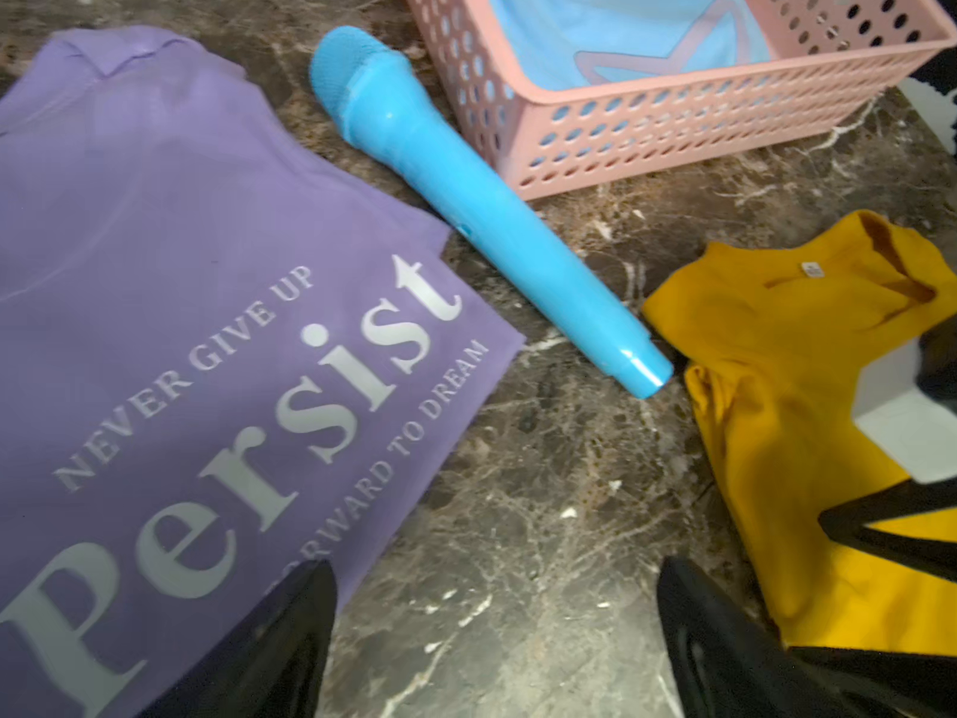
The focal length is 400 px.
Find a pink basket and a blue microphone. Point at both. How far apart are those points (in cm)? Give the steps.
Pink basket: pixel (575, 138), depth ~ 20.3 cm
Blue microphone: pixel (368, 88), depth ~ 19.4 cm
Offset in the image plane ~ 10.3 cm
Depth offset = 20.3 - 19.4 = 0.9 cm
Straight-line distance = sqrt(offset in the image plane**2 + depth offset**2) = sqrt(10.3**2 + 0.9**2) = 10.3 cm
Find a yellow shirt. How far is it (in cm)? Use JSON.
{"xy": [778, 335], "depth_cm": 23.3}
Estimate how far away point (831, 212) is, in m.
0.32
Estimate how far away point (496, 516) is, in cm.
19.0
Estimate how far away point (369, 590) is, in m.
0.17
